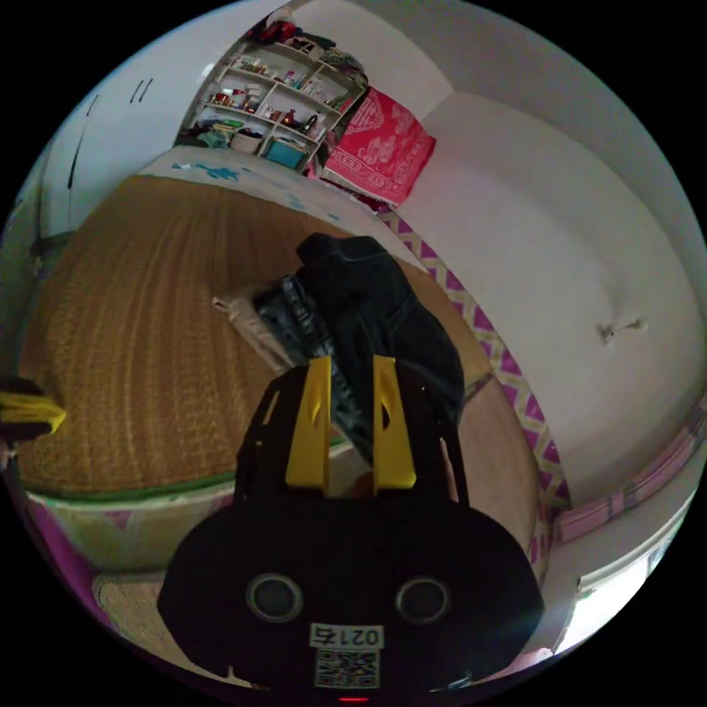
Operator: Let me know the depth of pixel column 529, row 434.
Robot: 4.2 feet
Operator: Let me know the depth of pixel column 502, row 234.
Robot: 4.3 feet
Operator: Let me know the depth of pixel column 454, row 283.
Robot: 5.6 feet
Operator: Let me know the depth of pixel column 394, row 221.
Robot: 6.6 feet
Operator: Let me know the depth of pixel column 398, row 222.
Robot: 6.5 feet
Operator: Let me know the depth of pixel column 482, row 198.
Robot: 4.4 feet
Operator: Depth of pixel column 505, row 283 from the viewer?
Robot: 4.5 feet
